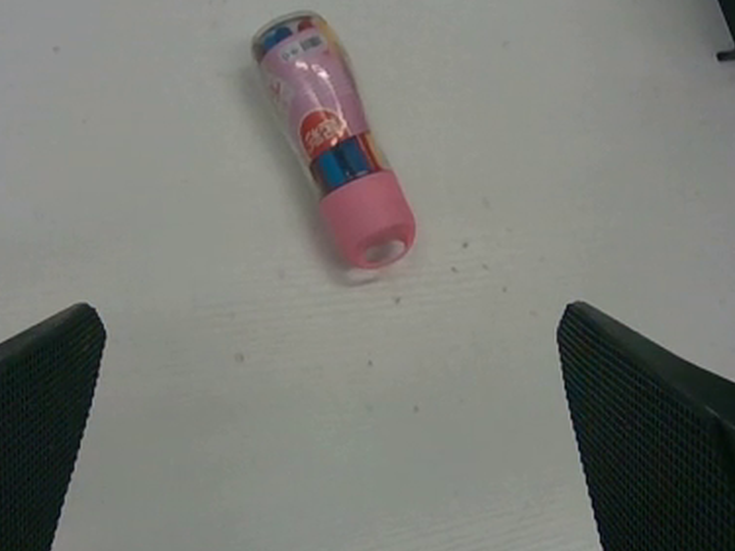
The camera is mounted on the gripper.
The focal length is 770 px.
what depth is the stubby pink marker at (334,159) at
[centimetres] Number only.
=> 37
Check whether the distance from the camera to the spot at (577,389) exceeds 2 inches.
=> Yes.
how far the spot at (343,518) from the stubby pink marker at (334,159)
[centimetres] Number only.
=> 17
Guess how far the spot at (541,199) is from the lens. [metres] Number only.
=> 0.43
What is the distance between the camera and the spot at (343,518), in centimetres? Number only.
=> 37
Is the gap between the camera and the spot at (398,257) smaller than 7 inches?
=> No.
